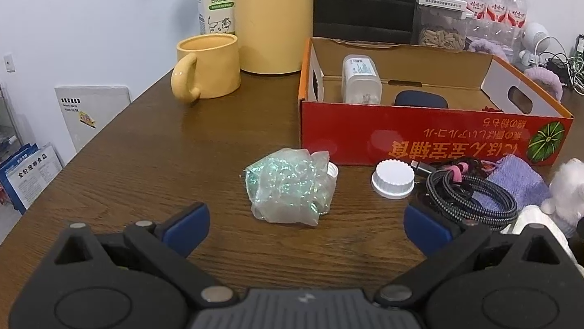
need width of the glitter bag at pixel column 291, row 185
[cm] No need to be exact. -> About 7 cm across.
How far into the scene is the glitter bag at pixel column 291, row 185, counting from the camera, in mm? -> It's about 207 mm away.
